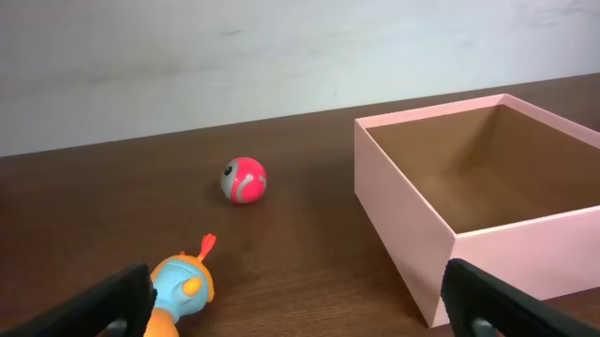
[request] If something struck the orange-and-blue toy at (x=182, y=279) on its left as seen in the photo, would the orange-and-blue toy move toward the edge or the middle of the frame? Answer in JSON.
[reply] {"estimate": "the middle"}
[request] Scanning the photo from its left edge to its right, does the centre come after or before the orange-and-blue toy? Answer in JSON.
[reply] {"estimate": "after"}
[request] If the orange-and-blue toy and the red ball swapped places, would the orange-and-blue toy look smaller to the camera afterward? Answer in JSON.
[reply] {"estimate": "yes"}
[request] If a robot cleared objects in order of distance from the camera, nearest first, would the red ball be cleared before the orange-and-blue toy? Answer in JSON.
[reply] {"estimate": "no"}
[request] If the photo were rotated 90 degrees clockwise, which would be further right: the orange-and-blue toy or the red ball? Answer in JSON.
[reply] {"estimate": "the red ball"}
